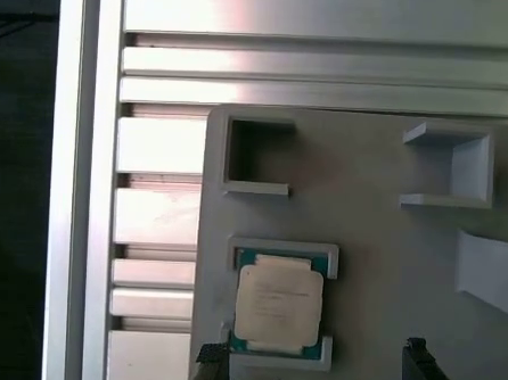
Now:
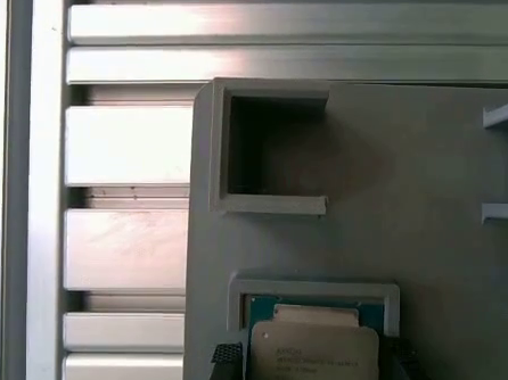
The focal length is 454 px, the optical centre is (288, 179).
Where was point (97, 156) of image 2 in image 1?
[139, 152]
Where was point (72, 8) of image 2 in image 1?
[125, 49]
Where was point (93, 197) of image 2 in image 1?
[134, 180]
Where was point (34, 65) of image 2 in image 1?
[97, 88]
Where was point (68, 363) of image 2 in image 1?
[115, 293]
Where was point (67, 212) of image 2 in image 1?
[117, 190]
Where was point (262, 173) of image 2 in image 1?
[252, 167]
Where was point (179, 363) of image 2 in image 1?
[191, 296]
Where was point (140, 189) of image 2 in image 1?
[167, 176]
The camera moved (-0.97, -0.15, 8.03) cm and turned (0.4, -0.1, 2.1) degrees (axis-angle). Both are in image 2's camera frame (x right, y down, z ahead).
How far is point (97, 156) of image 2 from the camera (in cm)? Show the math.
Same point in image 1: (139, 152)
Lens distortion: small
Corrected for the turn = (139, 152) rotated by (-0.4, 0.1, -2.1) degrees = (139, 161)
Shift in x = 139 - 97 = 42 px
Pixels from centre = 139 - 288 = -149 px
Depth = (focal length * move right - pixels from centre * move ahead) / shift = (454 * (-0.97) - (-149) * 8.03) / 42 = (-440.38 - (-1196.47)) / 42 = 756.09 / 42 = 18.0 cm
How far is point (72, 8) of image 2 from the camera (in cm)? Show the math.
Same point in image 1: (125, 49)
Lens distortion: small
Corrected for the turn = (125, 49) rotated by (-0.4, 0.1, -2.1) degrees = (122, 59)
Shift in y = 59 - 8 = 51 px
Pixels from centre = 59 - 179 = -120 px
Depth = (focal length * move down - pixels from centre * move ahead) / shift = (454 * (-0.15) - (-120) * 8.03) / 51 = (-68.1 - (-963.6)) / 51 = 895.5 / 51 = 17.6 cm
